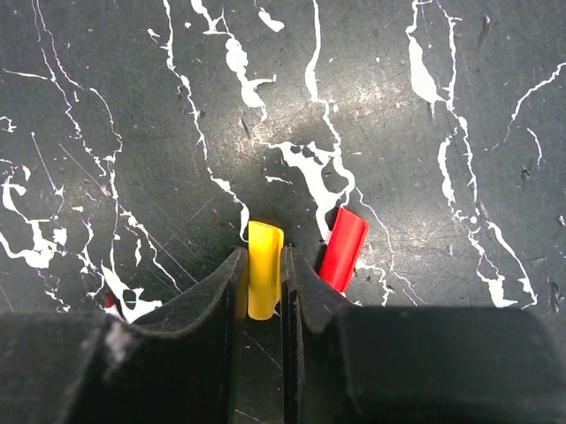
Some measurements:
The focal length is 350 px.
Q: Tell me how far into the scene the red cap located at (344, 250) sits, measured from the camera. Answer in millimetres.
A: 141 mm
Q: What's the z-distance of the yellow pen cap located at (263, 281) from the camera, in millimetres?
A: 147 mm
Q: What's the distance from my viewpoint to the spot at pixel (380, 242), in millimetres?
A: 150 mm
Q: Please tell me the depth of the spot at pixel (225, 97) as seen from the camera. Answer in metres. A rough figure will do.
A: 0.14 m
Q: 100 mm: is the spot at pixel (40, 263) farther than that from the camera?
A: yes
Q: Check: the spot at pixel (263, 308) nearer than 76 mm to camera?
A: no
